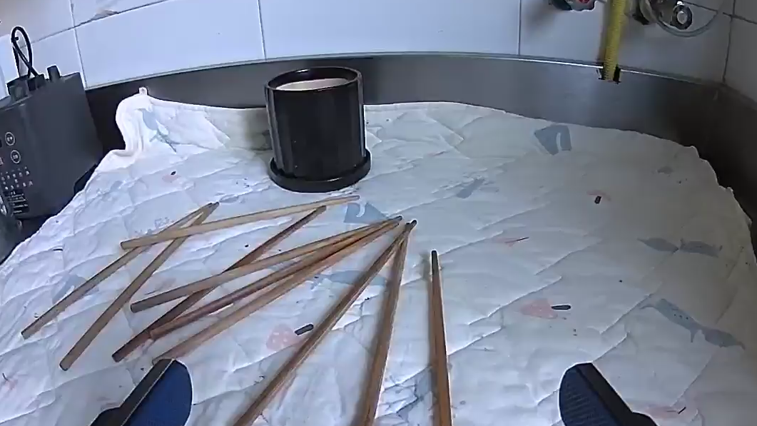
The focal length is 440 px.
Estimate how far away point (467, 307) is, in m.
0.299
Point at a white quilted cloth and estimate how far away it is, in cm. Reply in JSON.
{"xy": [582, 244], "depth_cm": 35.1}
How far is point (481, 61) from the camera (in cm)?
49.0
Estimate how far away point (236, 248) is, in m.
0.372
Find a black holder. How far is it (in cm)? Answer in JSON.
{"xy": [317, 121], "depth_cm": 41.6}
